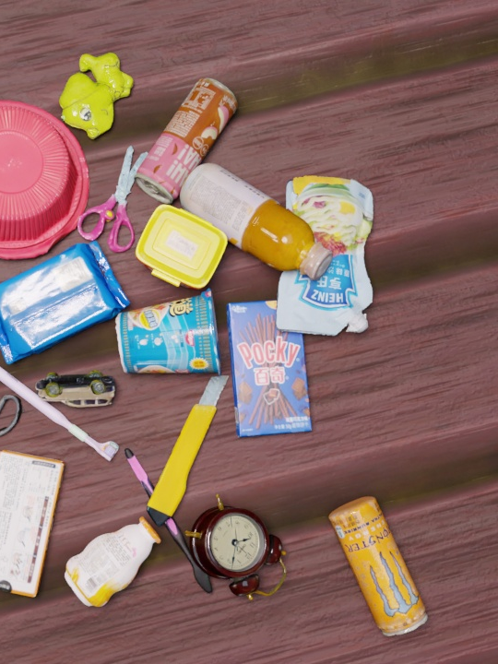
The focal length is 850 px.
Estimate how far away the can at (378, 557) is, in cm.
95.4
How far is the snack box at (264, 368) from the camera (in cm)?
98.9
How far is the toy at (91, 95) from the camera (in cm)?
101.6
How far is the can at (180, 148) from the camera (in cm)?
100.0
